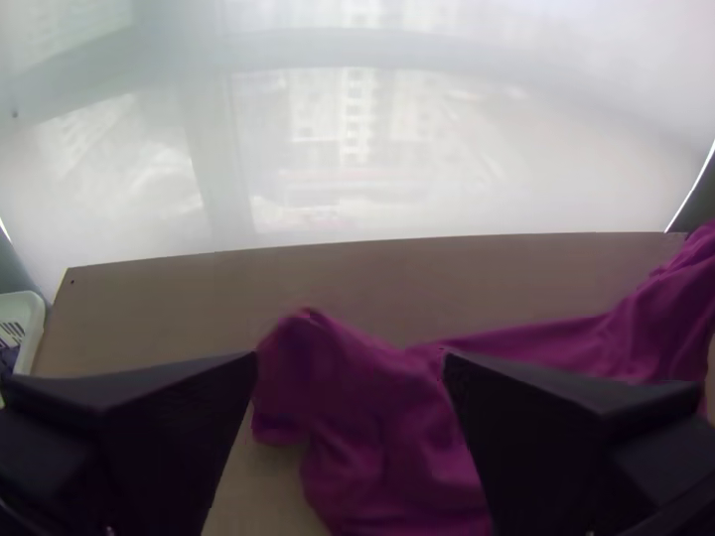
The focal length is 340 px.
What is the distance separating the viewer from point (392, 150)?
53.1cm

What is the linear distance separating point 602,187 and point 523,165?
26.1cm

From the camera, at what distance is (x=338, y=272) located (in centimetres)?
36.7

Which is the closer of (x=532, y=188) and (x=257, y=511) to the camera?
(x=257, y=511)

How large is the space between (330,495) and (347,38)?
507 millimetres

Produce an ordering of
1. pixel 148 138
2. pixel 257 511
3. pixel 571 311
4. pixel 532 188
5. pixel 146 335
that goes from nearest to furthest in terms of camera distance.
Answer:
pixel 257 511 < pixel 146 335 < pixel 571 311 < pixel 148 138 < pixel 532 188

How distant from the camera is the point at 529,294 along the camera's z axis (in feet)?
1.185

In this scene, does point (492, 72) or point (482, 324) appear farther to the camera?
point (492, 72)

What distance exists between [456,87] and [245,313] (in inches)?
17.12

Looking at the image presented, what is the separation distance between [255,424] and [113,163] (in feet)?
1.592

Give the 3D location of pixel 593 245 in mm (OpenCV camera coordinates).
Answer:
(359, -36, 432)

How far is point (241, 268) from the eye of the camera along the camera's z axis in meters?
0.363

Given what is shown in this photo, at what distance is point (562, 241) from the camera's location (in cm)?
43.0

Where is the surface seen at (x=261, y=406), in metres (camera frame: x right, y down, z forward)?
(-0.076, 0.110, 0.249)

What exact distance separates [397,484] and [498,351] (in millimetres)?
159

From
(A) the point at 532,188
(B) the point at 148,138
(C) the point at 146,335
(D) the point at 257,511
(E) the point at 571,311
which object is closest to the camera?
(D) the point at 257,511

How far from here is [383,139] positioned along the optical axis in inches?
20.23

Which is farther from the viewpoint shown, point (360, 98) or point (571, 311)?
point (360, 98)

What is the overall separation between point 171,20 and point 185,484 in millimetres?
498

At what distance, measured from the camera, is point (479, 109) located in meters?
0.487

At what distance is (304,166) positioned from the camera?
53.0 centimetres

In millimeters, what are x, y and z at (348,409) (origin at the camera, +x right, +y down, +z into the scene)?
(-7, 109, 249)

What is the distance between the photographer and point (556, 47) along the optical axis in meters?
0.400
